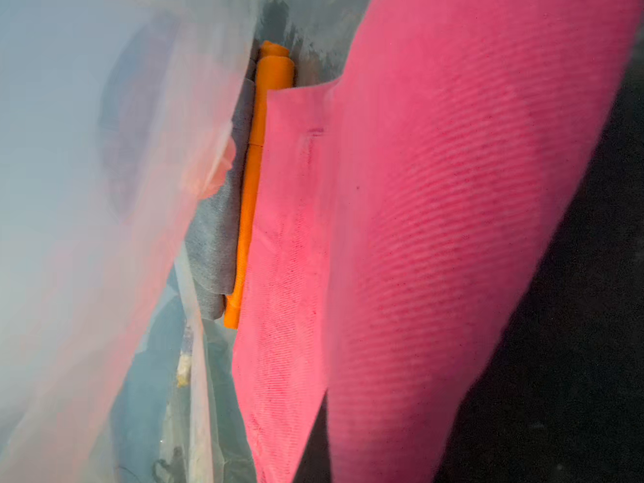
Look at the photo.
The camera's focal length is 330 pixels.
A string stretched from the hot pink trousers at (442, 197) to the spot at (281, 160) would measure 156mm.
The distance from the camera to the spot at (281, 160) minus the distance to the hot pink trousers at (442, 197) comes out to 144mm.
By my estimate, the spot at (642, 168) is 68mm from the camera.
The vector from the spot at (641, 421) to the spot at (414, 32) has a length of 94mm.
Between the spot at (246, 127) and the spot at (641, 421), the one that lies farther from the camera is the spot at (246, 127).
